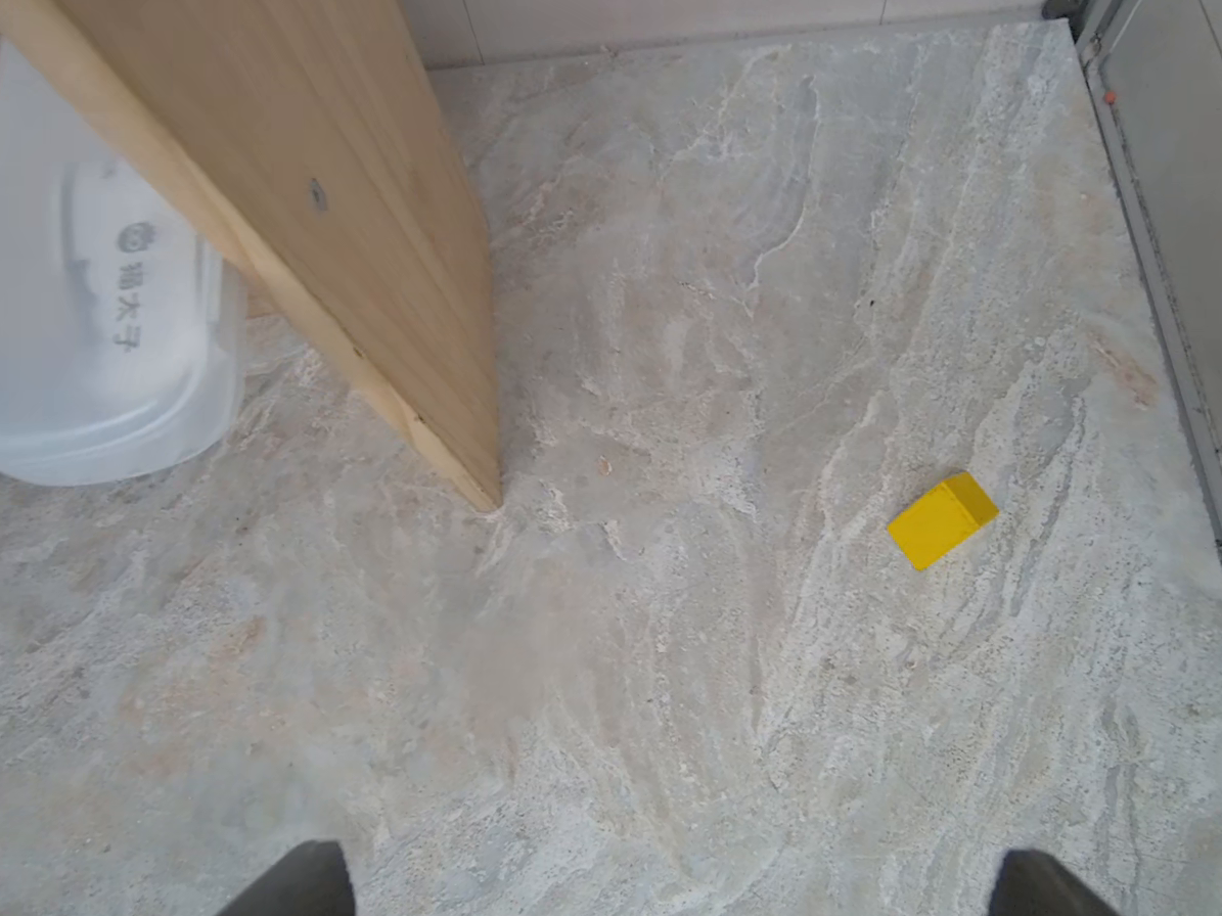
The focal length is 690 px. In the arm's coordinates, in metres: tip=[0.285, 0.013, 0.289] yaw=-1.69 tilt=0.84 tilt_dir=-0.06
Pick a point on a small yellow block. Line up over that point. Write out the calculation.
Small yellow block: at (938, 521)
Going straight down, the gripper lands at: (708, 806)
Offset right in the picture: about 0.127 m
Offset up in the picture: about 0.132 m
Picture right, in the arm's axes = (cos(yaw), sin(yaw)) = (cos(-1.69), sin(-1.69)) = (-0.119, -0.993)
Picture up, in the arm's axes = (-sin(yaw), cos(yaw)) = (0.993, -0.119)
Move = offset right * picture right + offset up * picture up = 0.127 * (-0.119, -0.993) + 0.132 * (0.993, -0.119) = (0.116, -0.142) m
Target = tip + move = (0.285, 0.013) + (0.116, -0.142) = (0.401, -0.129) m
Distance to move = sqrt(0.116^2 + (-0.142)^2) = 0.183 m
Lined up before moving (within 0.02 m)? 0.183 >= 0.02, so no
